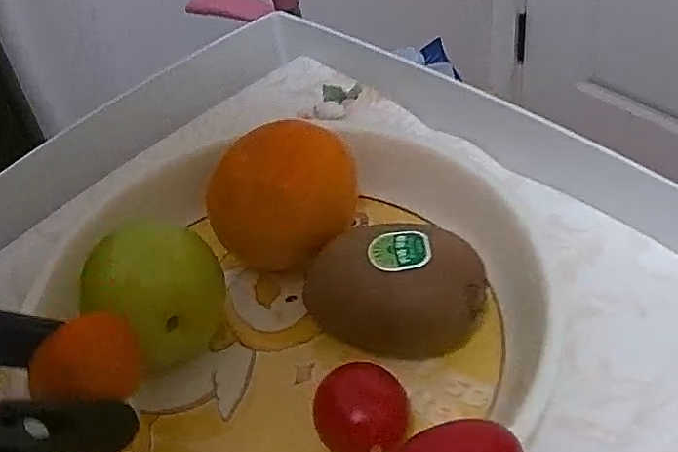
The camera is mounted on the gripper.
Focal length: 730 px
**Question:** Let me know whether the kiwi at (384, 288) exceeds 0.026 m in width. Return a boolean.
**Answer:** True

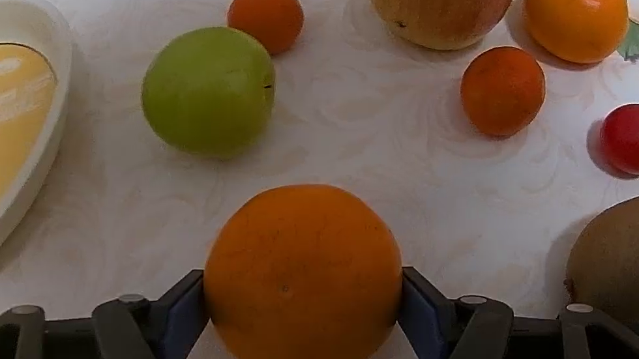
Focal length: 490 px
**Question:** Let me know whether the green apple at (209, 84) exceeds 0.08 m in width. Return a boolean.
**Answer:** False

